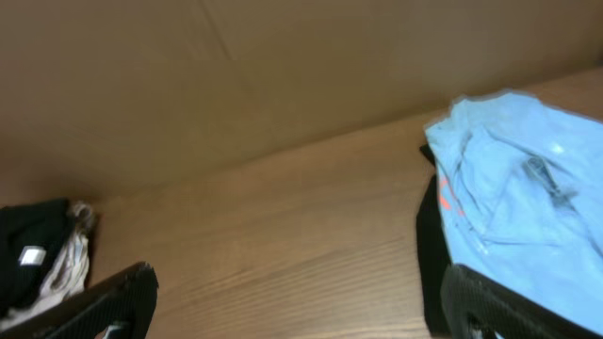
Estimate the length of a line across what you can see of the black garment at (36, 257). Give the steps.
Real span: about 19.1 cm
Edges: (36, 204), (36, 298)
Span in the image = 298 - 204 = 94 px
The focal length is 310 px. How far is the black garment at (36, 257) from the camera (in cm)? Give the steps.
Distance from the camera = focal length * real span / span in the image = 310 * 19.1 / 94 = 63.0 cm
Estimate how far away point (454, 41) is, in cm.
51.7
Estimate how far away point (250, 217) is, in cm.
59.7
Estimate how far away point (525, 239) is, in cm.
40.9
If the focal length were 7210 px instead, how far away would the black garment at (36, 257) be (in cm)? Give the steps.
Distance from the camera = focal length * real span / span in the image = 7210 * 19.1 / 94 = 1465.0 cm
